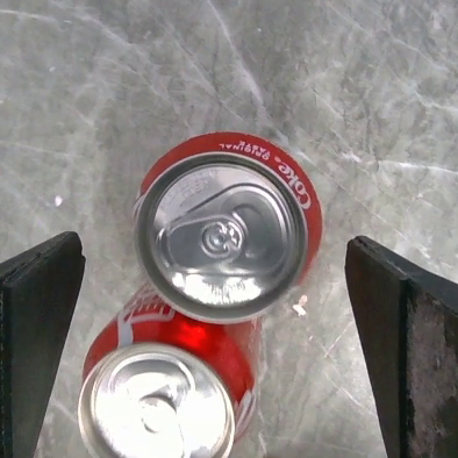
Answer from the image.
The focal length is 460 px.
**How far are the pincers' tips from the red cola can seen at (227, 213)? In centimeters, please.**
1.3

